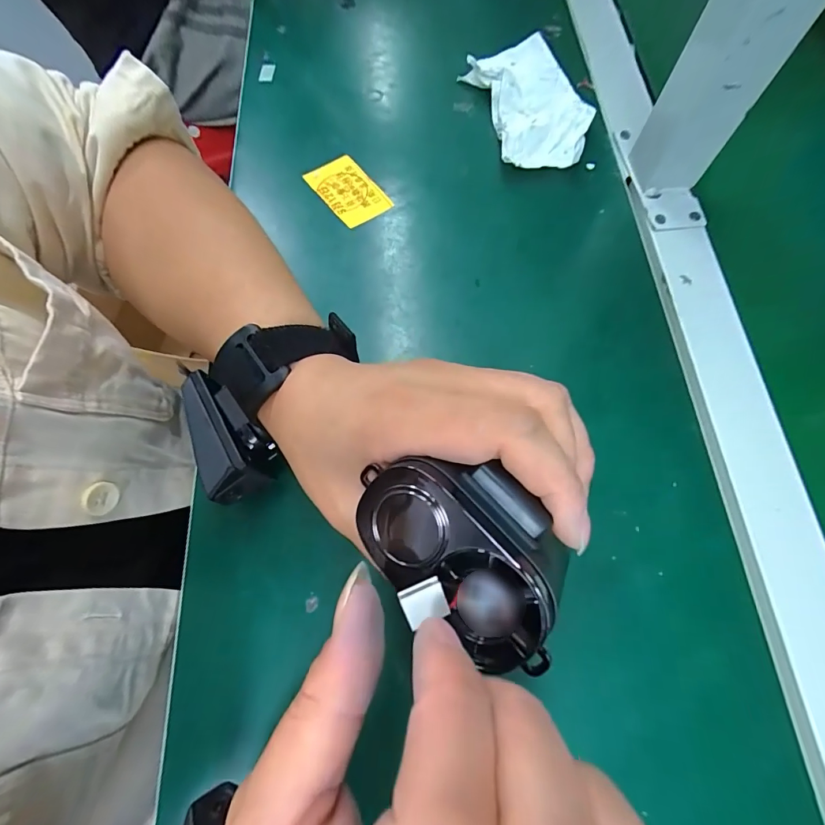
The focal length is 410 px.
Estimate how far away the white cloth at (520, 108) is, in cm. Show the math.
Opposite edges: (503, 50), (566, 168)
Actual size ≈ 10.4 cm
Size in the image = √((566 − 503)² + (168 − 50)²) = 134 px
Depth = focal length × actual size ÷ size in the image = 410 × 10.4 ÷ 134 = 31.8 cm
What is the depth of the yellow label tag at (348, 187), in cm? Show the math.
Opposite edges: (323, 164), (373, 219)
Actual size ≈ 5.5 cm
Size in the image = √((373 − 323)² + (219 − 164)²) = 74 px
Depth = focal length × actual size ÷ size in the image = 410 × 5.5 ÷ 74 = 30.5 cm
